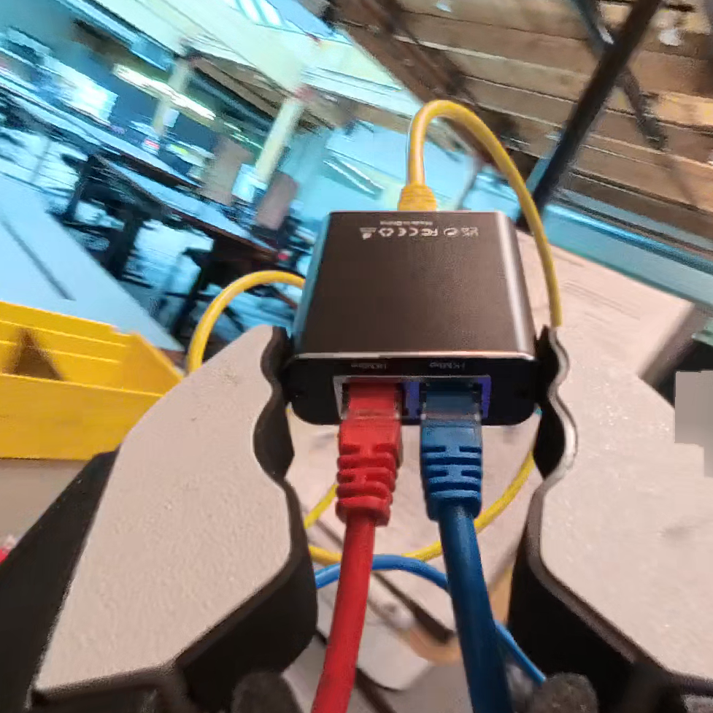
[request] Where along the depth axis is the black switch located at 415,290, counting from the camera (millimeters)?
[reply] 130 mm
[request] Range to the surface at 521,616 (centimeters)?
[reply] 7.5 cm
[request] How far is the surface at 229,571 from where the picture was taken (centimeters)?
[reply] 7.3 cm
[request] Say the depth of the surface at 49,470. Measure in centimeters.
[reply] 67.3 cm
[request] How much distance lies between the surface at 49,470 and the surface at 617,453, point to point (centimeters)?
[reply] 69.9 cm
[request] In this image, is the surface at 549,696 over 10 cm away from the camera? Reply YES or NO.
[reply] NO
